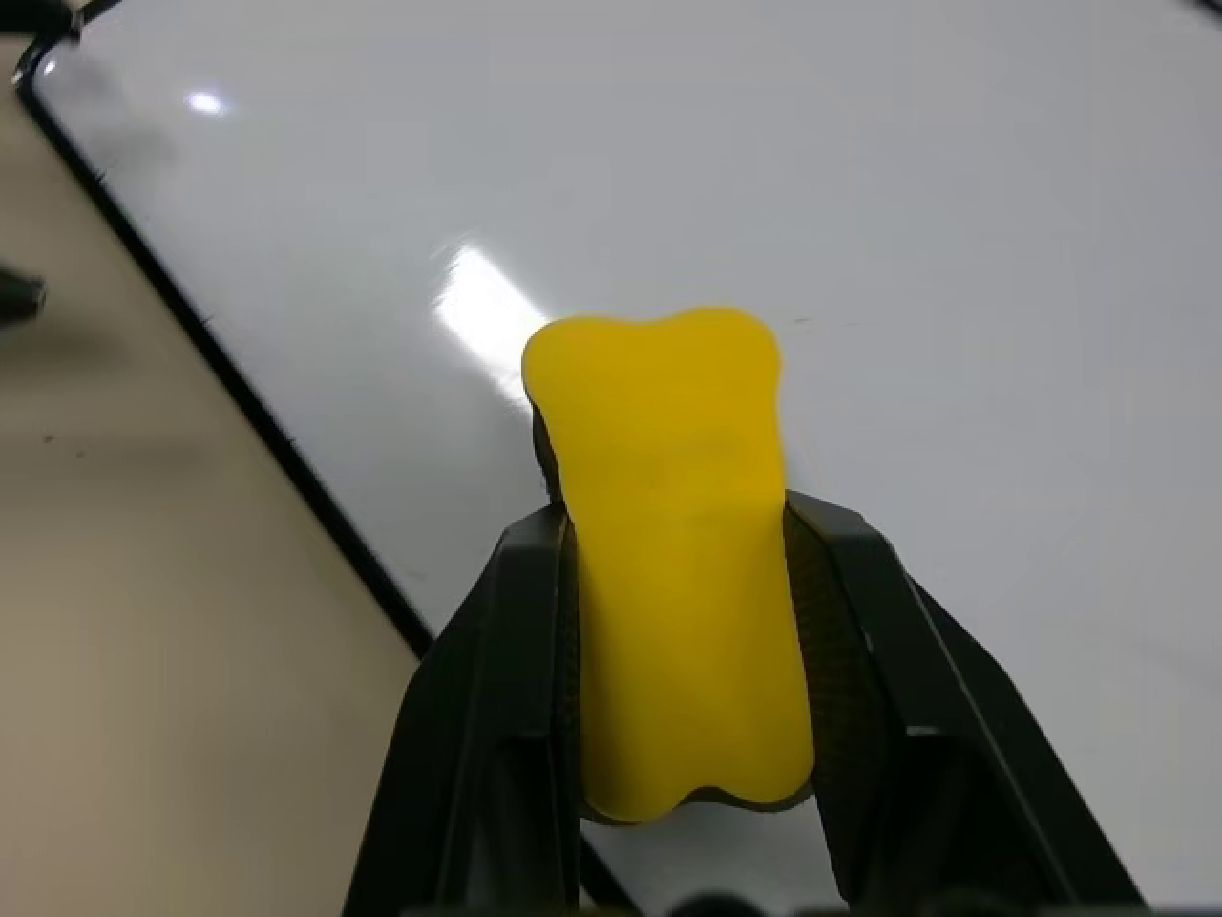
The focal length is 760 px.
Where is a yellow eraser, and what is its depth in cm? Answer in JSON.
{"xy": [669, 554], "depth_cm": 9.2}
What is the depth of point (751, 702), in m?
0.09
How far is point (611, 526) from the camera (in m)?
0.09
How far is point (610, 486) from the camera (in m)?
0.10
